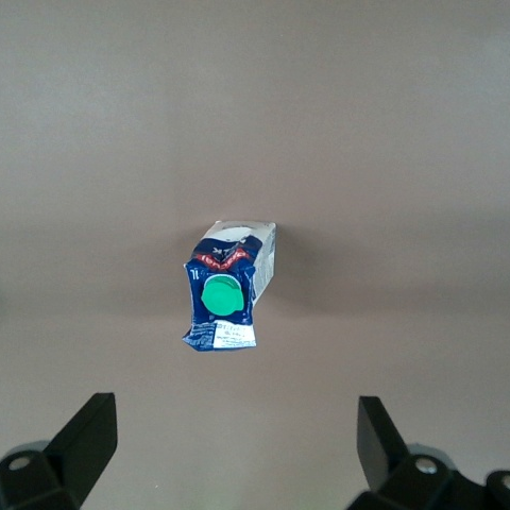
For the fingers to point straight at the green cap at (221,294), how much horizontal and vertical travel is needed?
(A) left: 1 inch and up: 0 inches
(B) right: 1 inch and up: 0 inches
A
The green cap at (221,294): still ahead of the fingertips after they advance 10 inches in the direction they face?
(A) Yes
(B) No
B
